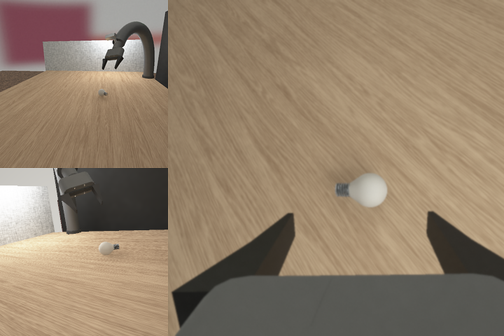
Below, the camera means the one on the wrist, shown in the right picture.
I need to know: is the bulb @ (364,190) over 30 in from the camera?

no

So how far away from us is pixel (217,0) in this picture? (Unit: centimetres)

63.5

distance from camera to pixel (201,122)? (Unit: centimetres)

45.8

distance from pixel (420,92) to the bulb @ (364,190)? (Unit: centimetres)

18.1

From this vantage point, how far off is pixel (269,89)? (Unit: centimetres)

45.4

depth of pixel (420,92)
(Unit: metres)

0.373

